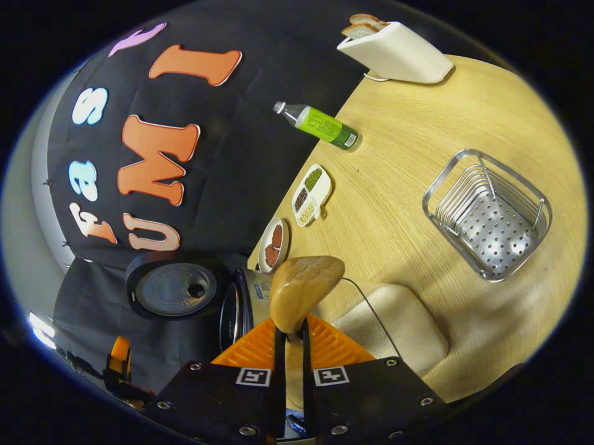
From the viewpoint of this photo, point 294,288 is 0.09 m away.
In this photo, of point 394,181 and point 286,199, the more distant one is point 286,199.
Along the camera's viewing axis, point 406,158 is 0.27 m out.
Point 413,105 lies at roughly 0.26 m from the camera.
The camera sees point 299,166 at a depth of 0.68 m.
The estimated distance from point 413,105 to point 394,181 is 0.18 m.
The depth of point 385,143 is 0.32 m.
